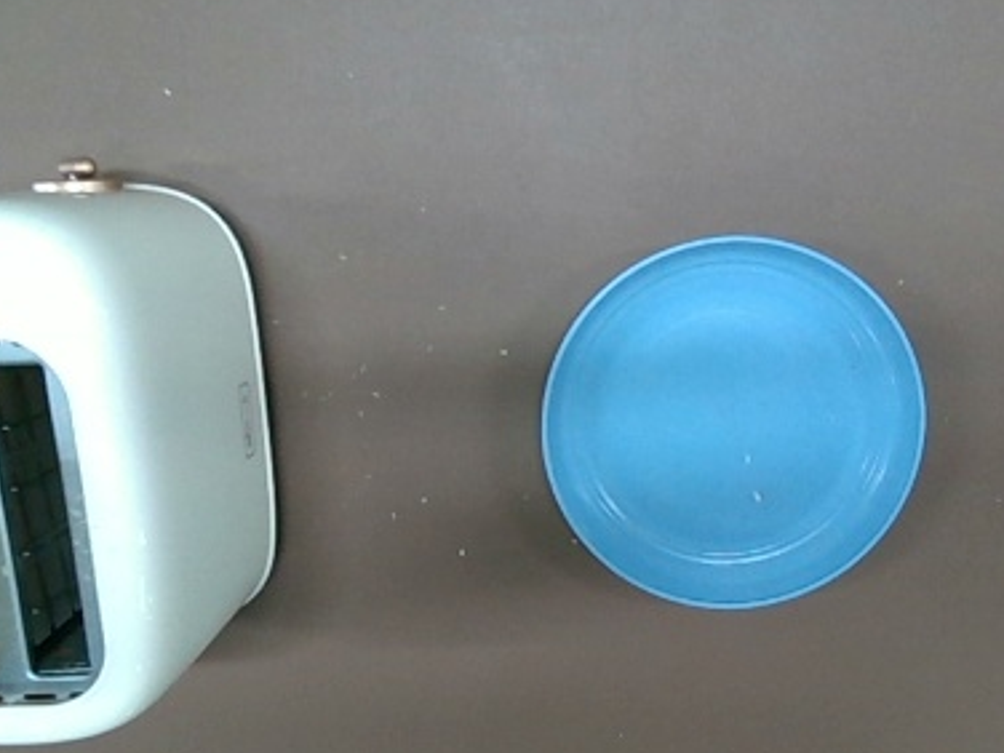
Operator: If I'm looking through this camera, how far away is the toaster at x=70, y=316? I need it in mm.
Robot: Roughly 388 millimeters from the viewpoint.
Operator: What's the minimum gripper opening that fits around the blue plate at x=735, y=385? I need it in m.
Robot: Maybe 0.20 meters.
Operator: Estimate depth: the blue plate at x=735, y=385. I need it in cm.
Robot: It's about 55 centimeters away.
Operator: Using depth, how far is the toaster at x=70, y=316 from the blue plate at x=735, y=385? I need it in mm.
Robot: About 316 millimeters, straight-line.
